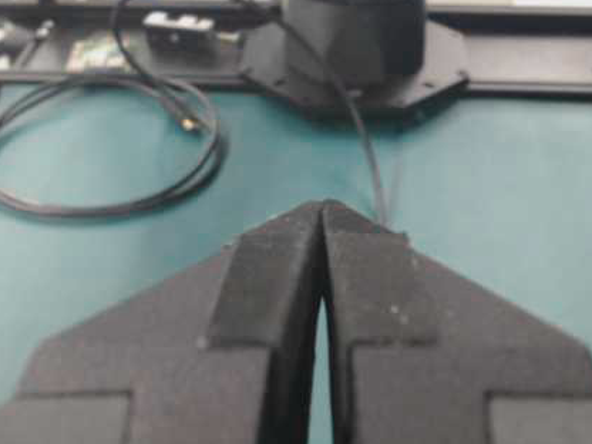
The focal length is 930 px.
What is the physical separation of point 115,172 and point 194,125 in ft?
0.25

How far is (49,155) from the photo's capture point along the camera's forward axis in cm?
65.9

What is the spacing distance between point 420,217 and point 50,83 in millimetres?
329

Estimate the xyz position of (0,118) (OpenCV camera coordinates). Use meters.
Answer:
(-0.216, -0.075, 0.684)

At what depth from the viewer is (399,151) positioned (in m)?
0.66

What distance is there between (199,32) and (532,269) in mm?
369

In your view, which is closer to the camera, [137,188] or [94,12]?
[137,188]

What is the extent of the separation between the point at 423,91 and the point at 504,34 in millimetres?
171

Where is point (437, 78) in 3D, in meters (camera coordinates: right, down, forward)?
(0.108, -0.109, 0.702)

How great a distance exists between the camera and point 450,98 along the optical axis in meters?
0.72

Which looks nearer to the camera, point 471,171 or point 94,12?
point 471,171

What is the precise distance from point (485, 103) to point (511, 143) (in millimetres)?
63

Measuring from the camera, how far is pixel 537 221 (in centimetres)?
59.4

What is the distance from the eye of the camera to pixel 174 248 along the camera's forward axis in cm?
57.1

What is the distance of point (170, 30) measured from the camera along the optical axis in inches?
30.84

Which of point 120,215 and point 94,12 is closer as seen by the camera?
point 120,215

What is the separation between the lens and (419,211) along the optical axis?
1.965ft

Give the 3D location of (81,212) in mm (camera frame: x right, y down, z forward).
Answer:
(-136, -6, 592)

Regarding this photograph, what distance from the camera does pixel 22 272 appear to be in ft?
1.80

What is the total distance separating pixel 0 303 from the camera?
0.53 m

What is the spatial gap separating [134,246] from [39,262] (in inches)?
2.23
